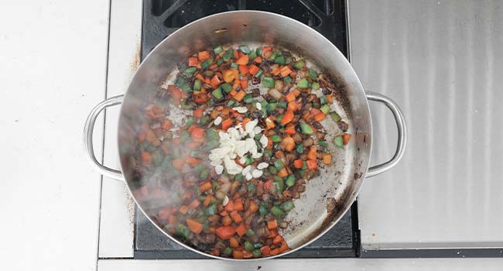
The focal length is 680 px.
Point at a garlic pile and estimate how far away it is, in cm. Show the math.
Location: (239, 150)
Endpoints: (220, 173), (258, 121)
Span in the image = √((258 - 220)² + (173 - 121)²) = 64 px
True span ≈ 8.5 cm
Depth = focal length × true span / span in the image = 680 × 8.5 / 64 = 90.3 cm
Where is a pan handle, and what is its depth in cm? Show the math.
Location: (90, 137)
Endpoints: (99, 103), (100, 173)
Span in the image = √((100 - 99)² + (173 - 103)²) = 70 px
True span ≈ 8.3 cm
Depth = focal length × true span / span in the image = 680 × 8.3 / 70 = 80.6 cm
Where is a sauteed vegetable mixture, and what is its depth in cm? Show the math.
Location: (234, 149)
Endpoints: (178, 238), (292, 56)
Span in the image = √((292 - 178)² + (238 - 56)²) = 215 px
True span ≈ 28.6 cm
Depth = focal length × true span / span in the image = 680 × 28.6 / 215 = 90.5 cm
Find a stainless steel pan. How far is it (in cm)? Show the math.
Location: (292, 41)
Endpoints: (139, 66), (397, 162)
Span in the image = √((397 - 139)² + (162 - 66)²) = 275 px
True span ≈ 36.2 cm
Depth = focal length × true span / span in the image = 680 × 36.2 / 275 = 89.5 cm
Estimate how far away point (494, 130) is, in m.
0.880
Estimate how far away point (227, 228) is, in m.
0.880
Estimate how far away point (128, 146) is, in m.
0.872
